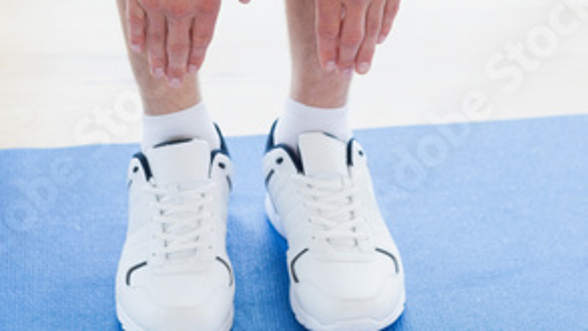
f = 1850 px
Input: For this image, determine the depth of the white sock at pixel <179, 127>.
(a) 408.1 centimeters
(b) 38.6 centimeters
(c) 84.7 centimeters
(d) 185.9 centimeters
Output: (d)
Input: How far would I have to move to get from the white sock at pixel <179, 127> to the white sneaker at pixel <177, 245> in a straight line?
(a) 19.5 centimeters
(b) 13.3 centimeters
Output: (b)
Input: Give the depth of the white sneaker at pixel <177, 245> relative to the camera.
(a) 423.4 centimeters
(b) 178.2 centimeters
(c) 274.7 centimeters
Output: (b)
